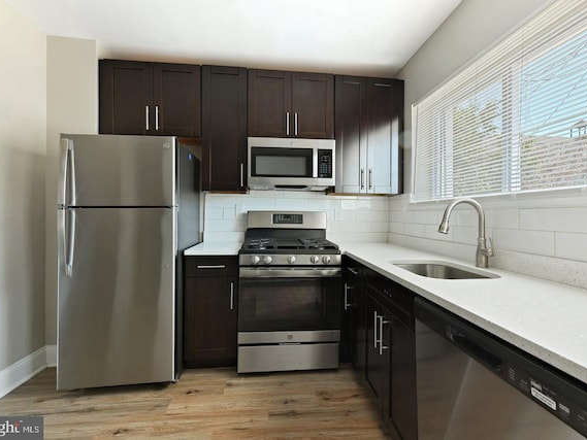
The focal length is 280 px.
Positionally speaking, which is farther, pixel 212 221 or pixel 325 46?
pixel 212 221

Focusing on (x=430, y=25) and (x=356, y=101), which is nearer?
(x=430, y=25)

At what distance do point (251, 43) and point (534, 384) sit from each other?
2570 millimetres

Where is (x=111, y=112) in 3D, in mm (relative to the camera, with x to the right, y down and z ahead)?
(-1477, -876, 2348)

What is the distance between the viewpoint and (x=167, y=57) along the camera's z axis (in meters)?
2.49

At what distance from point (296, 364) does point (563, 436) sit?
178 centimetres

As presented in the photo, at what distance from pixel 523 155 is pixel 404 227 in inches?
49.2

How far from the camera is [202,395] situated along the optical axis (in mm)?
1916

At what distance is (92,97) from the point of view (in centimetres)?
232

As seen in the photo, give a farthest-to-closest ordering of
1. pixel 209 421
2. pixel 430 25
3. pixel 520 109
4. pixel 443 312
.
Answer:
pixel 430 25 → pixel 209 421 → pixel 520 109 → pixel 443 312

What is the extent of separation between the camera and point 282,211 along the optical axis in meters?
2.75

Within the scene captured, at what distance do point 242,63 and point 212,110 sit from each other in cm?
54

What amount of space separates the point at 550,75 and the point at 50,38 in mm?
3348

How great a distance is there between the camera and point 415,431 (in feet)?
3.86

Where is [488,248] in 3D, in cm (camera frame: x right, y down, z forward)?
(105, 15, 148)

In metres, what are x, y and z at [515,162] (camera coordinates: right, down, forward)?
(1.14, -0.30, 1.42)

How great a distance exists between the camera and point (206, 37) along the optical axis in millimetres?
2198

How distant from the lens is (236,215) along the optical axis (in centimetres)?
276

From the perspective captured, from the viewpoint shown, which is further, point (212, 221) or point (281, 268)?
point (212, 221)

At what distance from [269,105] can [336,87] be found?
63 cm

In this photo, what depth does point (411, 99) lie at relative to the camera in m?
2.47

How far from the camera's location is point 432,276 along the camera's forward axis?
1774mm

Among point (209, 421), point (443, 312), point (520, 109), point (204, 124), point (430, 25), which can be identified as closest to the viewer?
point (443, 312)
